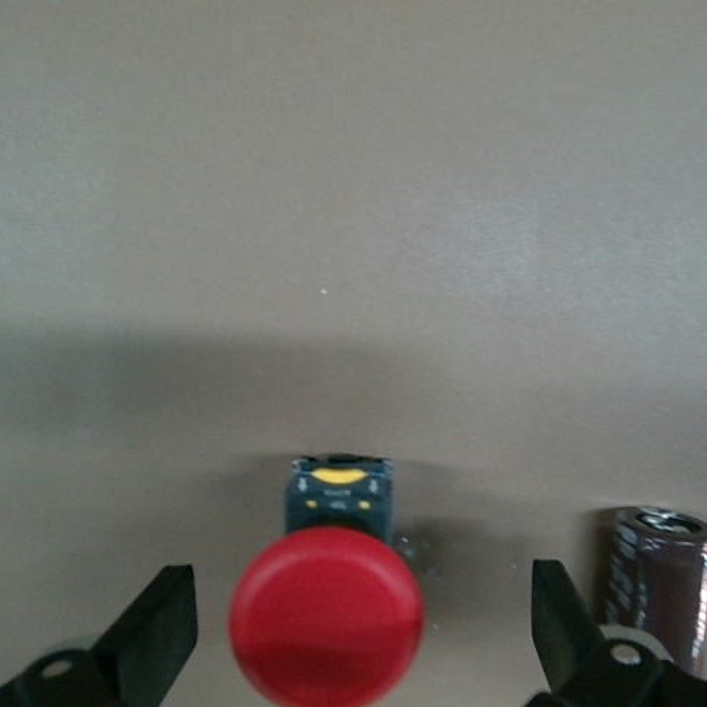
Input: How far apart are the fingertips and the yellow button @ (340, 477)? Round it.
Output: About 4 cm.
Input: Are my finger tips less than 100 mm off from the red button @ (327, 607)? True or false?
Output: True.
